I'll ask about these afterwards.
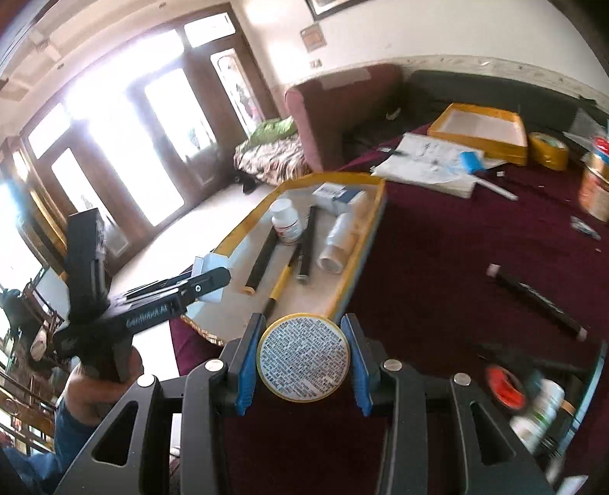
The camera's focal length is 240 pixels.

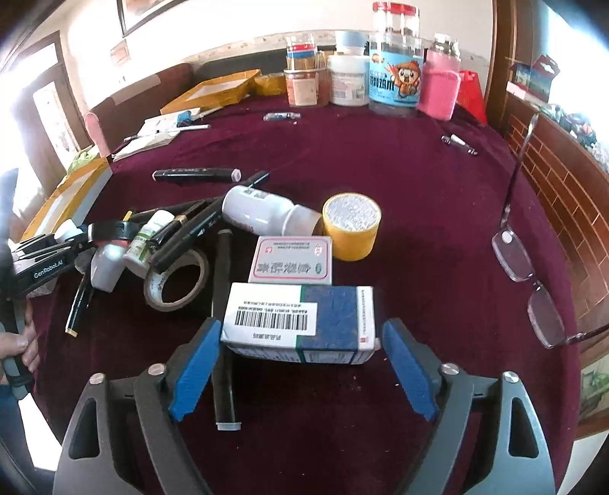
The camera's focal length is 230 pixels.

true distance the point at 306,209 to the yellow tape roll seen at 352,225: 4 centimetres
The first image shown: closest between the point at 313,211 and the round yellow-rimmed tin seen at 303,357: the round yellow-rimmed tin seen at 303,357
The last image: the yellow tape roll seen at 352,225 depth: 15 centimetres
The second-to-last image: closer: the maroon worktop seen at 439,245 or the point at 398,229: the maroon worktop seen at 439,245
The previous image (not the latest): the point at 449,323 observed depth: 19 centimetres
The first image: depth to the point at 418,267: 25 centimetres
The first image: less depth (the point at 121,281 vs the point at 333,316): the point at 333,316
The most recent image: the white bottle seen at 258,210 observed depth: 17 centimetres
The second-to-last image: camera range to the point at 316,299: 26 centimetres
